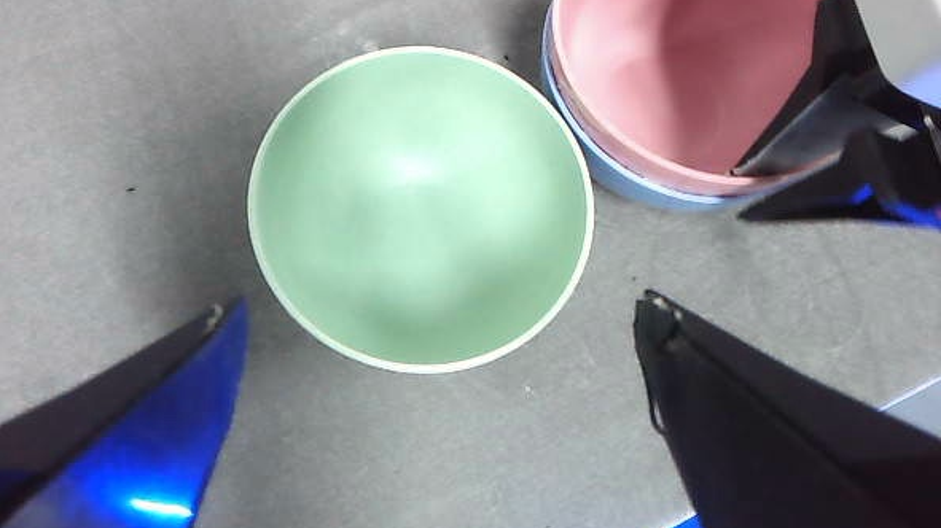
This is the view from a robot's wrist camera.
**How far must the end effector move forward until its tips are level with the green bowl near (417, 212)? Round it. Write numbers in words.**
Ten inches.

**Are you pointing at the blue bowl near (623, 178) closely enough that the miss is under 1.6 inches? (yes/no)**
No.

**Given the gripper's current pointing direction, how far ahead of the fingertips is the blue bowl near (623, 178)? Round it. Write numbers in words.**
Eight inches.

